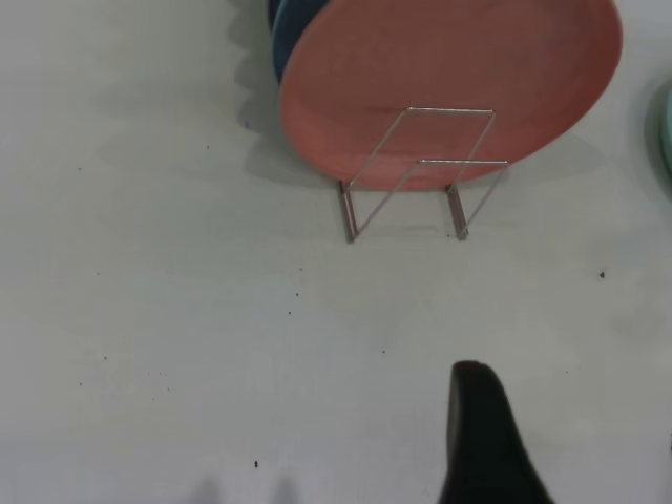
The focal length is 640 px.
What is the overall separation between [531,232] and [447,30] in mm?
160

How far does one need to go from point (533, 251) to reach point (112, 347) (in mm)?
252

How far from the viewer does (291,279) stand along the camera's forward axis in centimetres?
36.1

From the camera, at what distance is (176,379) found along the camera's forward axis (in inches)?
12.80

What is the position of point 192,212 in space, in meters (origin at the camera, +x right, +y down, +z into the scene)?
(-0.085, -0.027, 0.365)

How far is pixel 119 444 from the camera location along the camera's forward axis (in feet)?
1.008

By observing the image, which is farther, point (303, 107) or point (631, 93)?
point (631, 93)

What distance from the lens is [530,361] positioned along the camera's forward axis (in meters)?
0.368

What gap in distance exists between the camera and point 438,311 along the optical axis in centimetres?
37.1

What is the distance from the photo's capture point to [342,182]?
0.383m

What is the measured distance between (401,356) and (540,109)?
15.6cm

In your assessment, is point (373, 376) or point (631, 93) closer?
point (373, 376)

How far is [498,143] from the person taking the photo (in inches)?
14.81

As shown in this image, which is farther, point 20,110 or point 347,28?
point 20,110

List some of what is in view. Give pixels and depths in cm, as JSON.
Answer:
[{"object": "plate rack", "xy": [459, 214], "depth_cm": 40.3}]

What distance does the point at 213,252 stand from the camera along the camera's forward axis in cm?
35.8

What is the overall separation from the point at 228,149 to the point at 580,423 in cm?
25.5

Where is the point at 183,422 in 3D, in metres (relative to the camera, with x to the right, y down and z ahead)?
(-0.078, 0.080, 0.317)
